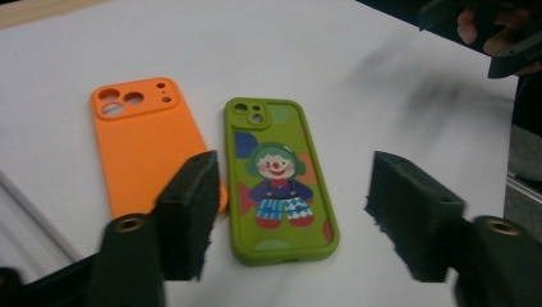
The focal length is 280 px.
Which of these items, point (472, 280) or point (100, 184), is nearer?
point (472, 280)

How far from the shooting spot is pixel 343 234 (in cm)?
21.0

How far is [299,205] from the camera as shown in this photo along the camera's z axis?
0.205 metres

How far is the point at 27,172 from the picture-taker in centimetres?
19.6

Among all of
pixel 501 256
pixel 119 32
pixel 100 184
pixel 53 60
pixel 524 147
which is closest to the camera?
pixel 501 256

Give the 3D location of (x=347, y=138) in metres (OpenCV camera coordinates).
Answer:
(0.075, -0.015, 0.275)

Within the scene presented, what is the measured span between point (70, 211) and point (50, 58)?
0.182 m

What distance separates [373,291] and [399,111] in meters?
0.207

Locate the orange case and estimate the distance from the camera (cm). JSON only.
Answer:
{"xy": [143, 145], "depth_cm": 21.4}

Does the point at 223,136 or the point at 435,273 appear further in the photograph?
the point at 223,136

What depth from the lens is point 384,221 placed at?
92mm

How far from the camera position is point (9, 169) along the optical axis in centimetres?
19.5

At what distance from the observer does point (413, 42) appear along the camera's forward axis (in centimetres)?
43.3

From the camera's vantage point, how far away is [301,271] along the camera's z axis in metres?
0.187

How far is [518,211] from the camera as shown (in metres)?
1.123

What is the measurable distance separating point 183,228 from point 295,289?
0.135m

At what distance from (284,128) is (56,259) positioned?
18.6 cm

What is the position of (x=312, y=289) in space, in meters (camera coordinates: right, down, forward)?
(0.027, 0.089, 0.181)
